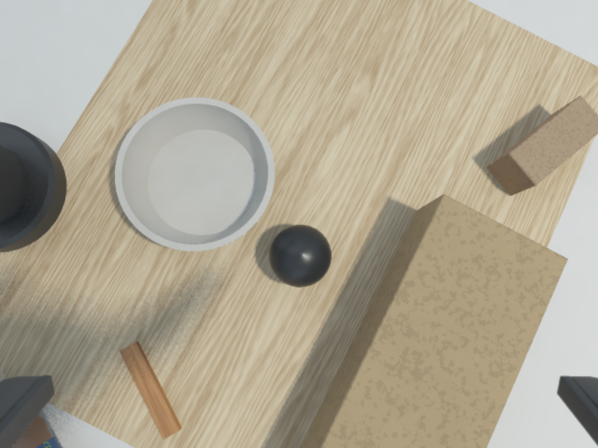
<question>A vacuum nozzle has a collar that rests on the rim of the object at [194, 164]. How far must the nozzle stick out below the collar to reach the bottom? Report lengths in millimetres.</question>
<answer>27</answer>
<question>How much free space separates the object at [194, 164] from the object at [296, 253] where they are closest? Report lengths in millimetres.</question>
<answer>16</answer>
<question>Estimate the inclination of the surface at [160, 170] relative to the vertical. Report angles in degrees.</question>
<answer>90</answer>
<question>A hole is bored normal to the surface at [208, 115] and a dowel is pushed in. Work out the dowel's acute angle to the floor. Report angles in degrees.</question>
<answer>19</answer>
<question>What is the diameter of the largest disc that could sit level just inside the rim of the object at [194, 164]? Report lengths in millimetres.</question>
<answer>97</answer>
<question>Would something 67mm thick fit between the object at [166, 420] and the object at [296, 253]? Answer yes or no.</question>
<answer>yes</answer>
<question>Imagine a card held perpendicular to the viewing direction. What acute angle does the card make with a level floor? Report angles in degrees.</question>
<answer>8</answer>
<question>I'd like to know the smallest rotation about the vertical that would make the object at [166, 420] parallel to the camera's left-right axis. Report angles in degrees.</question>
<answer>61</answer>
